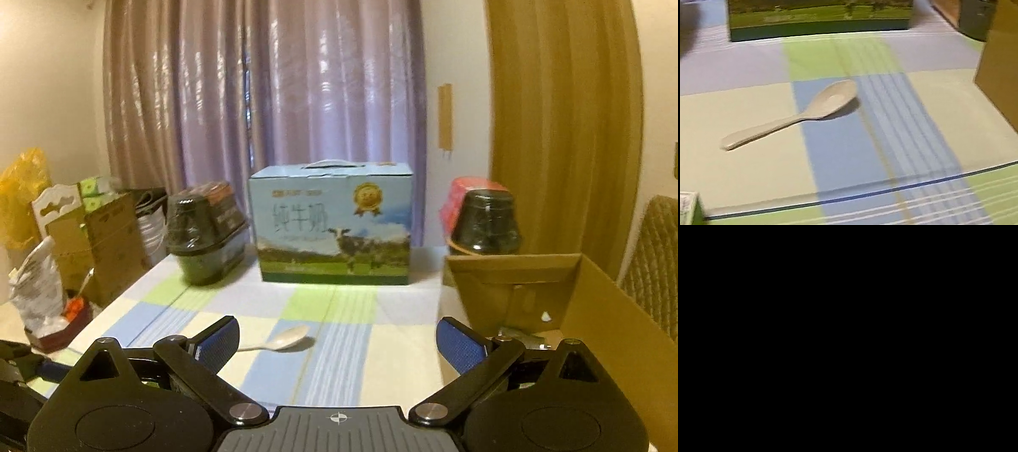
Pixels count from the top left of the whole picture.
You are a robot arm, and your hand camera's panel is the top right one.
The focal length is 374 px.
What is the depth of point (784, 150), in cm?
35.2
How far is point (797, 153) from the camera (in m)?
0.350
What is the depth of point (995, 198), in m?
0.325
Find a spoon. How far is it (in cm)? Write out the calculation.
Pixel: (793, 121)
Edges: (729, 150), (856, 87)
Span in the image = √((856 − 729)² + (150 − 87)²) = 142 px
Physical span ≈ 14.8 cm
Distance = focal length × physical span ÷ span in the image = 374 × 14.8 ÷ 142 = 39.0 cm
